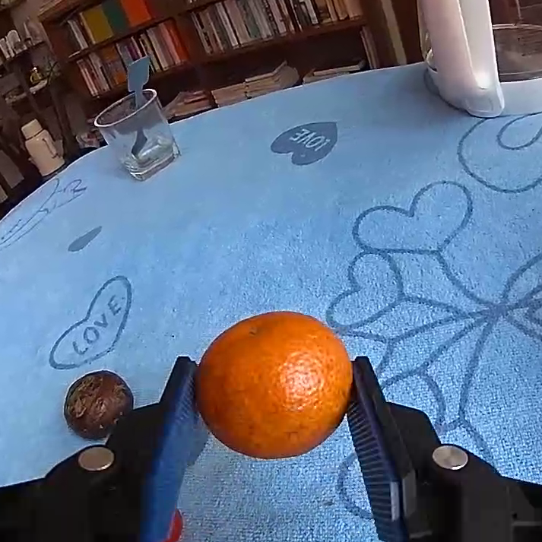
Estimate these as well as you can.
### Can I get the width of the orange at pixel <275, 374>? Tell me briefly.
The real width of the orange at pixel <275, 374> is roughly 3.7 centimetres.

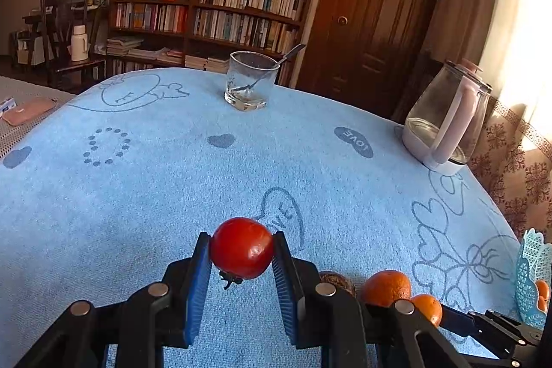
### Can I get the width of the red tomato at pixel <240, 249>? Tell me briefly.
The real width of the red tomato at pixel <240, 249> is roughly 2.7 centimetres.

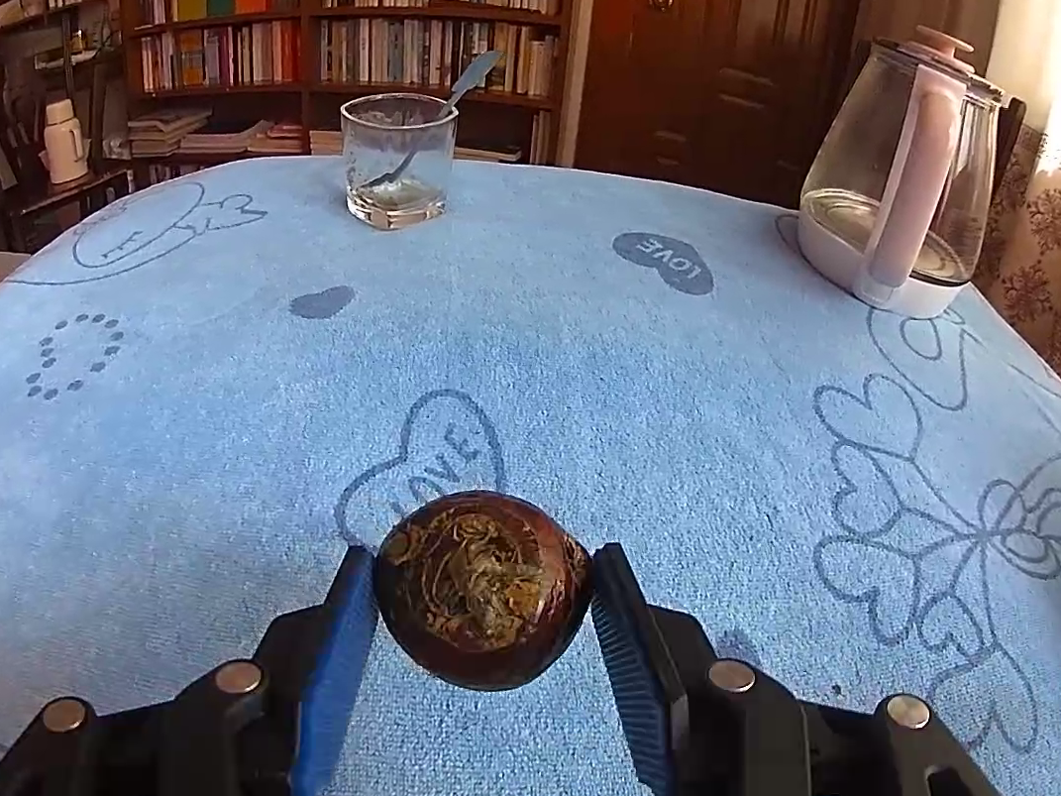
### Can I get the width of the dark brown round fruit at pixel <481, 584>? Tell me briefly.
The real width of the dark brown round fruit at pixel <481, 584> is roughly 4.0 centimetres.

